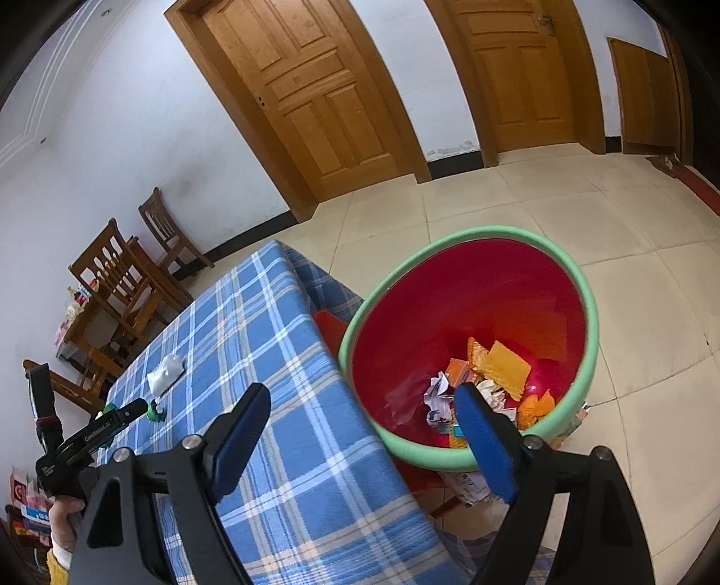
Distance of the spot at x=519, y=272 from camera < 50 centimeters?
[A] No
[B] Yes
[B] Yes

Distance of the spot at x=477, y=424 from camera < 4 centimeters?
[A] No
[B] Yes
[A] No

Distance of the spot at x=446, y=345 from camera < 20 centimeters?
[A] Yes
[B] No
[B] No

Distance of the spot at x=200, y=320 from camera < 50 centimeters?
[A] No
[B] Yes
[B] Yes

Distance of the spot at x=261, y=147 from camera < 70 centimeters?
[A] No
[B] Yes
[A] No

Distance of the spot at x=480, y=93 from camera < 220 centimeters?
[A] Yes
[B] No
[A] Yes

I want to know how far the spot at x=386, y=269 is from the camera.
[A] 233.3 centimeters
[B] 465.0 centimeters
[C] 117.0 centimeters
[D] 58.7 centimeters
[C] 117.0 centimeters

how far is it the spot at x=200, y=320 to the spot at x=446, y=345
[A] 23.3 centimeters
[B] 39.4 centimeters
[B] 39.4 centimeters

